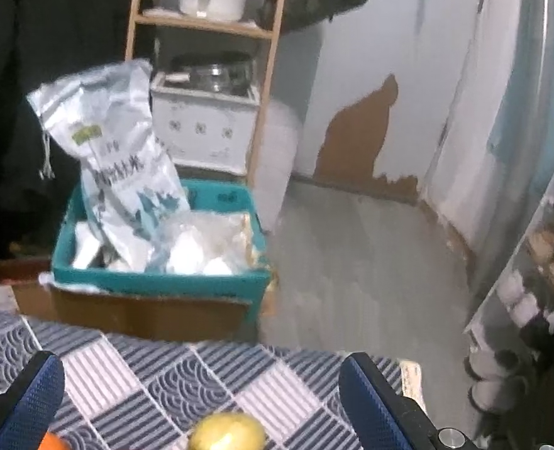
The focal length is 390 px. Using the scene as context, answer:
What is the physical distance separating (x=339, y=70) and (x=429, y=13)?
505 mm

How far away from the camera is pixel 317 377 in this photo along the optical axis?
44.3 cm

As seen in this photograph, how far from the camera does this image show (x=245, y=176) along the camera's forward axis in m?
0.847

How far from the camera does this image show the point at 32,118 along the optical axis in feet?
1.831

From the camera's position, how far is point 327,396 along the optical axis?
43.4 centimetres

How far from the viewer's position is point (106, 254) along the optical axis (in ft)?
2.036

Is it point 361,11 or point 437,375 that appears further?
point 361,11

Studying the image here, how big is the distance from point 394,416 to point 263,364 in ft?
1.239

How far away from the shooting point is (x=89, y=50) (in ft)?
2.000

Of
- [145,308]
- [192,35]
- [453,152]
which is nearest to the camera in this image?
[145,308]

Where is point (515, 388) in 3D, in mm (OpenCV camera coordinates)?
(720, 440, 900)

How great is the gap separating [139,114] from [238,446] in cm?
55.9

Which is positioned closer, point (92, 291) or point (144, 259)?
point (92, 291)

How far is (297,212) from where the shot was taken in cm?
157.0

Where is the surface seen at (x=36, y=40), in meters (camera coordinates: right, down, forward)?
(-0.380, -0.321, 0.502)

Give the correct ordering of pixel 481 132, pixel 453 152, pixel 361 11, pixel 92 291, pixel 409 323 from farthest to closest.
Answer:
pixel 453 152 → pixel 481 132 → pixel 361 11 → pixel 409 323 → pixel 92 291

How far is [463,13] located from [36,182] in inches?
69.33

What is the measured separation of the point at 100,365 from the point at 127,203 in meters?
0.293

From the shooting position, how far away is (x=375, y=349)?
1042mm

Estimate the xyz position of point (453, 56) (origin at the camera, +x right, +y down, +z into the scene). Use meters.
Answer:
(0.833, -0.764, 1.525)

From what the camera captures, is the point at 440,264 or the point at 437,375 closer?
the point at 437,375

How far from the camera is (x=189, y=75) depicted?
0.825 meters

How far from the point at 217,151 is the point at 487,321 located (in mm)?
997
